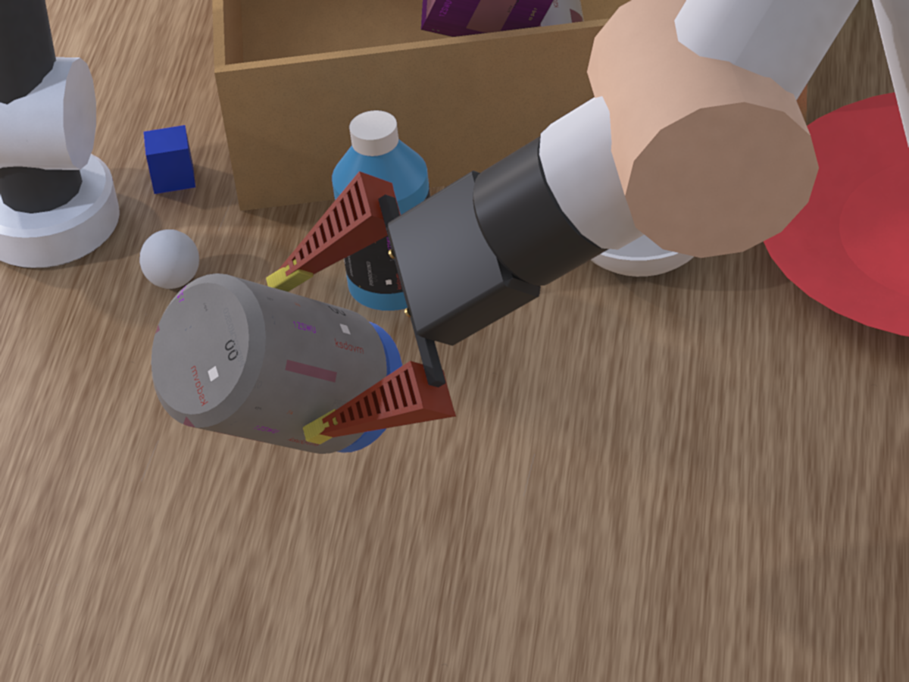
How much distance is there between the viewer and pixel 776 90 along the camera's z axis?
110.1 centimetres

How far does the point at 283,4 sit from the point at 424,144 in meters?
0.261

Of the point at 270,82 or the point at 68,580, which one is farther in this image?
the point at 270,82

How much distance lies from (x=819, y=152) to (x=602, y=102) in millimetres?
547

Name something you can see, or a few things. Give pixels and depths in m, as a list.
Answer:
- jar [265,362]: 1.219 m
- ball [169,258]: 1.612 m

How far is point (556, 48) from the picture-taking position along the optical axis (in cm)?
162.5

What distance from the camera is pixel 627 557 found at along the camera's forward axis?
1.428m

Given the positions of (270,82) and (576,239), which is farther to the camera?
(270,82)

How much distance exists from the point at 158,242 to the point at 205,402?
1.329 ft

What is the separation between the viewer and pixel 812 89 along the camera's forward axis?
1.742m

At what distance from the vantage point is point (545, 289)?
5.275 feet

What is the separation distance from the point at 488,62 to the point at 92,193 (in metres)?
0.289

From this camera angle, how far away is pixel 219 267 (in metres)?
1.651

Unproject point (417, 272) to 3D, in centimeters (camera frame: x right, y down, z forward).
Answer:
(-1.9, -3.5, 121.8)

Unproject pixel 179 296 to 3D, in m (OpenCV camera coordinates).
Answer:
(-0.143, -0.023, 1.254)

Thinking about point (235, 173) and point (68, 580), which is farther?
point (235, 173)

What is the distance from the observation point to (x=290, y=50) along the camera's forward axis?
5.988 ft

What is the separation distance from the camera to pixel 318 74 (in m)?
1.622
